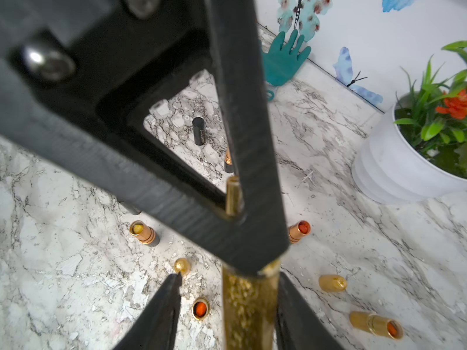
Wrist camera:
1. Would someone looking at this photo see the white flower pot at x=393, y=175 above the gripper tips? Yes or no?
Yes
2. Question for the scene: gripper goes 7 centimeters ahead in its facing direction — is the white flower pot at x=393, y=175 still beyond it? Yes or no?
Yes
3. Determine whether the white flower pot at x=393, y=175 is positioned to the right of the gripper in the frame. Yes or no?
Yes
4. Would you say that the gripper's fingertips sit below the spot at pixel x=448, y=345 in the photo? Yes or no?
No
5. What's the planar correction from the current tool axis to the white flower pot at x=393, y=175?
Right by 21.9 centimeters, down by 2.6 centimeters
